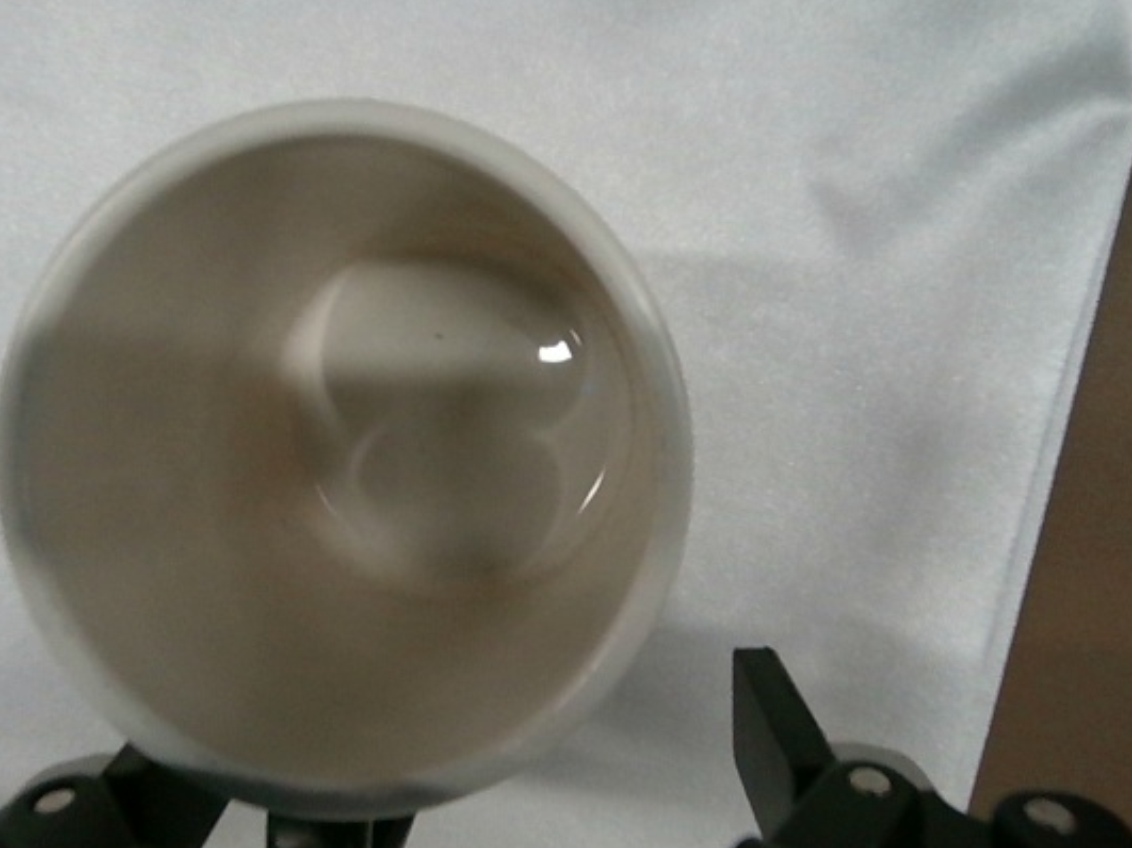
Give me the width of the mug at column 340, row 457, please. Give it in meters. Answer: My estimate is 0.101 m.
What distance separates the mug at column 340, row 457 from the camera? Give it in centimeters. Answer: Around 18.6 cm.
